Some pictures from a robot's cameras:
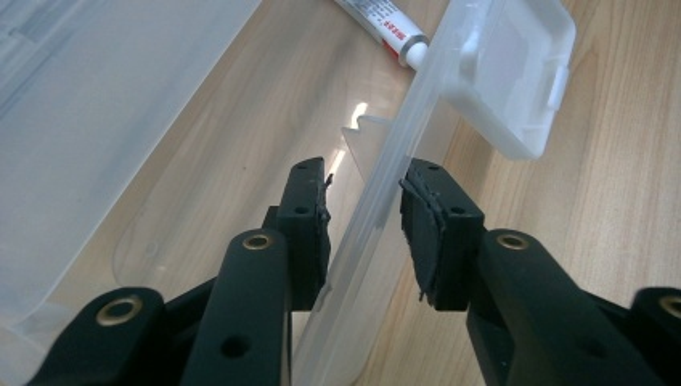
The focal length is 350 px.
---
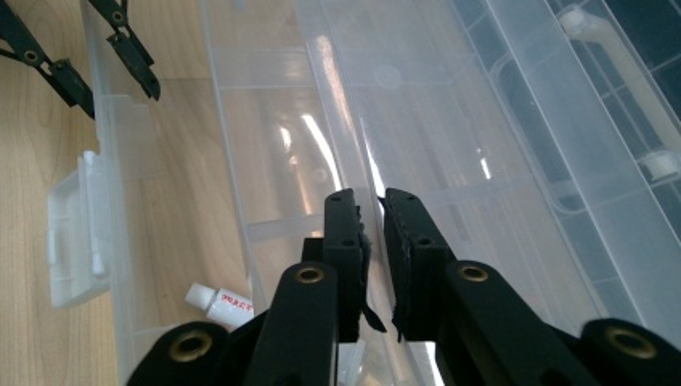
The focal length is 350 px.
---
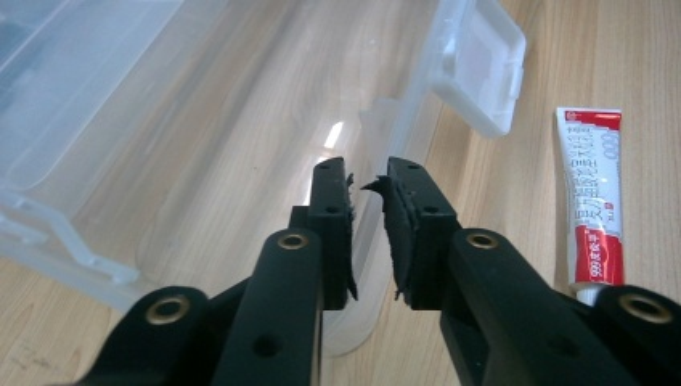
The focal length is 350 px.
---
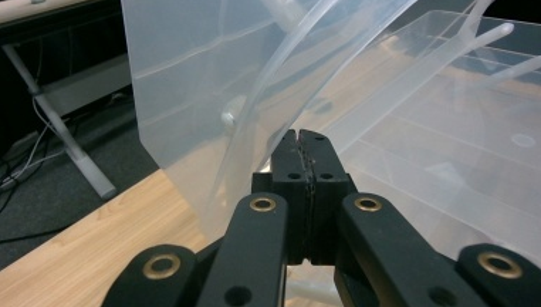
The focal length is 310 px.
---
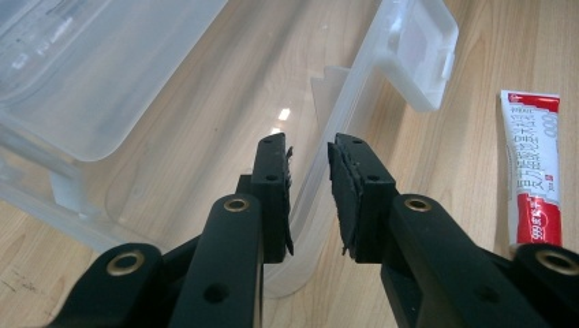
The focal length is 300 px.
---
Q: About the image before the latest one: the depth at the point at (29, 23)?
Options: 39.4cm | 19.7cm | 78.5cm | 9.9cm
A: 78.5cm
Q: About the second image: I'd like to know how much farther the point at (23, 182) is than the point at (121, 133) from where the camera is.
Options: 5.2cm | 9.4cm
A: 5.2cm
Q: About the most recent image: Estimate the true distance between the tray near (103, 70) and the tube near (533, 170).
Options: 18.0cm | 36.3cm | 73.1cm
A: 36.3cm
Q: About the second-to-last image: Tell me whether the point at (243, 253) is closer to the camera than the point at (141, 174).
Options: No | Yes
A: Yes
